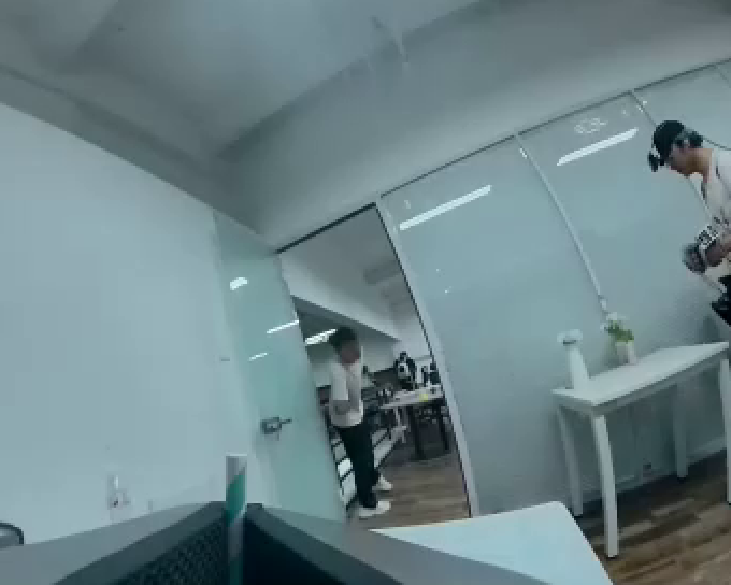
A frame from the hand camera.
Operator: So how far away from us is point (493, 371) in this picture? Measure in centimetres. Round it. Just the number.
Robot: 199
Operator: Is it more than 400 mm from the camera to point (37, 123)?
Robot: yes
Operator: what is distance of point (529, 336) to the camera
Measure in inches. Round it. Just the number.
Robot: 78
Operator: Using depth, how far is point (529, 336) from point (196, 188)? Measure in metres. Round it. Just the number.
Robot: 2.45
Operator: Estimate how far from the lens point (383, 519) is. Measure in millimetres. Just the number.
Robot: 2160
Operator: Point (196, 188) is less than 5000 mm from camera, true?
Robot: yes
